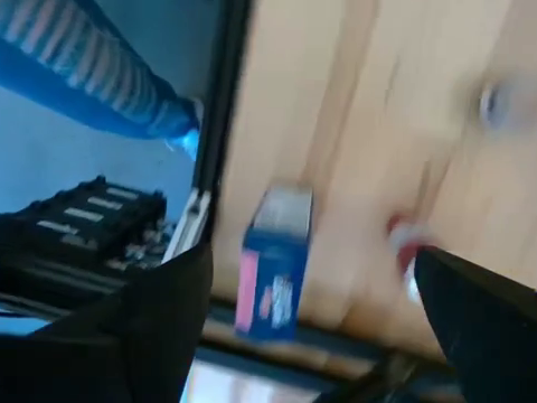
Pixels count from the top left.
How wide is the small blue carton @ (x=276, y=263), for grasping purposes? Use a full sentence.
The small blue carton @ (x=276, y=263) has a width of 3.9 centimeters.

